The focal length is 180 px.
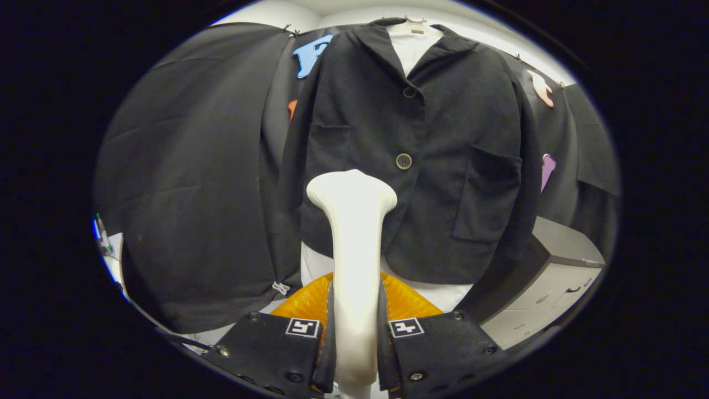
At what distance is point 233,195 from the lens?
68.1 cm

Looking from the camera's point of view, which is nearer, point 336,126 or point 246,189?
point 336,126

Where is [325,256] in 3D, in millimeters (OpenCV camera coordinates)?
(-56, 104, 280)

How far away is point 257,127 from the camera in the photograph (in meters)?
0.64

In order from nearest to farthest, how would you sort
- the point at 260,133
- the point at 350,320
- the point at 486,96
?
1. the point at 350,320
2. the point at 486,96
3. the point at 260,133

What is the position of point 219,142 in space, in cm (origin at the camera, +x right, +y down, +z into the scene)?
(-58.2, -28.3, 52.1)

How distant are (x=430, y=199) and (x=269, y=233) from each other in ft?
3.20

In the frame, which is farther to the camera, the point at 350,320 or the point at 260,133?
the point at 260,133

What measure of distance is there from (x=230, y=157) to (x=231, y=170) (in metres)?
0.07

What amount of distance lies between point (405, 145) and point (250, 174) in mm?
753

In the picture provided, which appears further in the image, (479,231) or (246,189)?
(246,189)

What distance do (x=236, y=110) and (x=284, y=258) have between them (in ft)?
3.46

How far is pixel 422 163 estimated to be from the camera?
0.734 feet

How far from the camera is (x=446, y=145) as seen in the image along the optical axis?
210 millimetres

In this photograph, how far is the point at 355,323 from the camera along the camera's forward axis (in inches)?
3.29

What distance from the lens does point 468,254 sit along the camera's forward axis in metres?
0.21

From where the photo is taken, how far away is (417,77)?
7.94 inches

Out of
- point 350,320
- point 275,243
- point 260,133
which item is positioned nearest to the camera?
point 350,320

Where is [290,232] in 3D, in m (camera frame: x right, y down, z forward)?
(-0.429, 0.218, 1.038)

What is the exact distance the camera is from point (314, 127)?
0.868ft

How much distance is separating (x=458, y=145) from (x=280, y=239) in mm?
1075

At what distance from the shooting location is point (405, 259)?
0.24 meters

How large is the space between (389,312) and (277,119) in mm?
882
